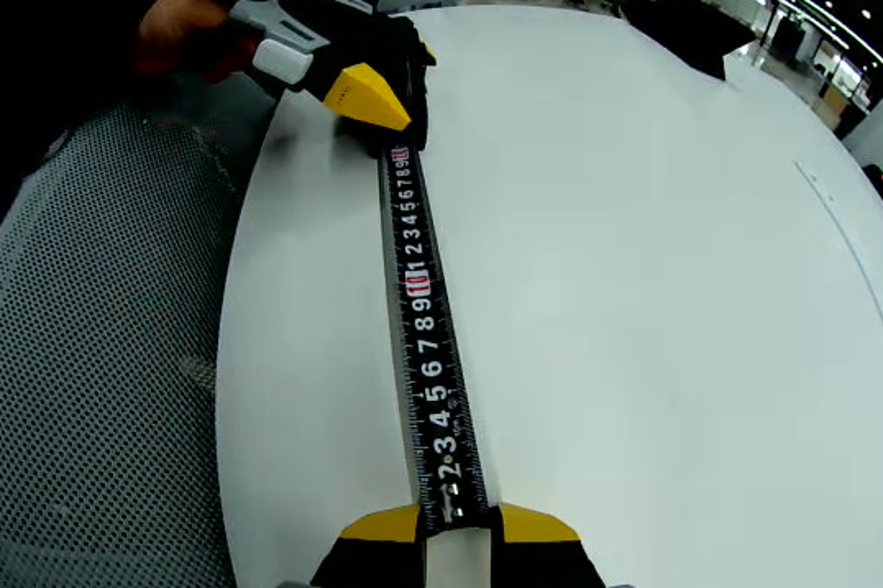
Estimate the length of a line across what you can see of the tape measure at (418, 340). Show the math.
True size ≈ 2.4 cm
Opposite edges: (394, 345), (453, 333)
Size in pixels = √((453 − 394)² + (345 − 333)²) = 60 px
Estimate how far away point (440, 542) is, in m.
0.12
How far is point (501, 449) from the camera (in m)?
0.13
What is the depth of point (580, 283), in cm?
15.6
